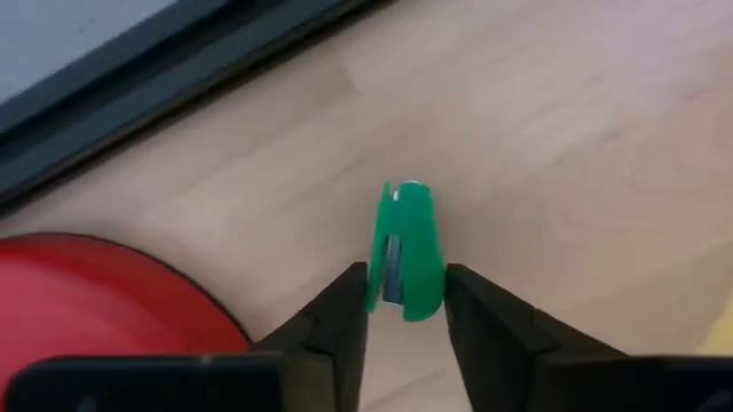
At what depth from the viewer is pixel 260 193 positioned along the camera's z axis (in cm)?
11.3

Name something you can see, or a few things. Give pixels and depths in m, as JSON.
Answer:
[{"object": "small green staple remover", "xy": [407, 242], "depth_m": 0.101}]

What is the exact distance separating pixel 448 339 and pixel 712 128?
0.100m

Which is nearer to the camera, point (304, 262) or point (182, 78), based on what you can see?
point (182, 78)

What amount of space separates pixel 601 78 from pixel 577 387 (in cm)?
9.2

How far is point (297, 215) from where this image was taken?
11.4 cm

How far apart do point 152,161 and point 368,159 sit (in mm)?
65

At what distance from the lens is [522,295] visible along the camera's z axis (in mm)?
118

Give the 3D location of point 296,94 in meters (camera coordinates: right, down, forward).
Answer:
(-0.021, -0.033, 0.107)

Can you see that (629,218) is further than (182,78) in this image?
Yes

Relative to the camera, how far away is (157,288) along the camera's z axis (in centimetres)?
10.8

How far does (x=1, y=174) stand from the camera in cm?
9.5

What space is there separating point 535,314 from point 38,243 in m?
0.135

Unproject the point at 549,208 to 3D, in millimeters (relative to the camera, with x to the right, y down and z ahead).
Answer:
(55, 0, 112)

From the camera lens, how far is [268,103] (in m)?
0.108

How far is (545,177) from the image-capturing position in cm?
11.1

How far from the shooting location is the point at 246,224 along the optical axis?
0.115 meters
